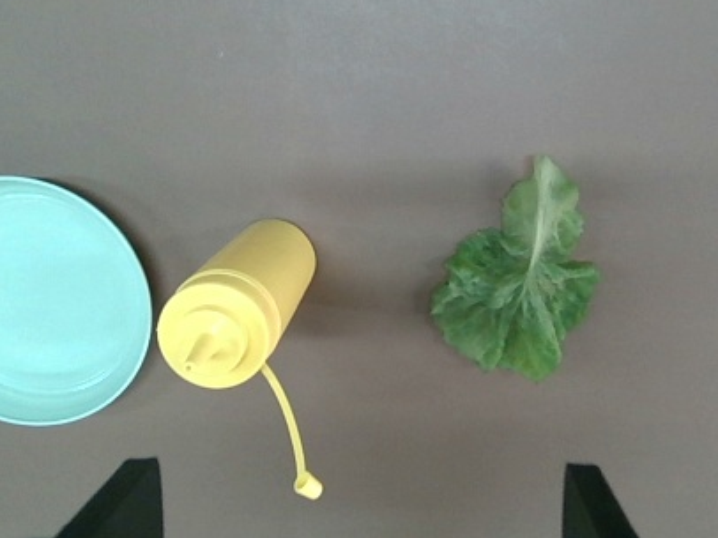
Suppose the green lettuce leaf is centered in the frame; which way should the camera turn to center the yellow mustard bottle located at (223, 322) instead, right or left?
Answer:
left
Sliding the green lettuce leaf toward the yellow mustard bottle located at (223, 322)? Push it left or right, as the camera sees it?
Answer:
left
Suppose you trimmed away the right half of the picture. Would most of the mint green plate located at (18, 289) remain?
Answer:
yes
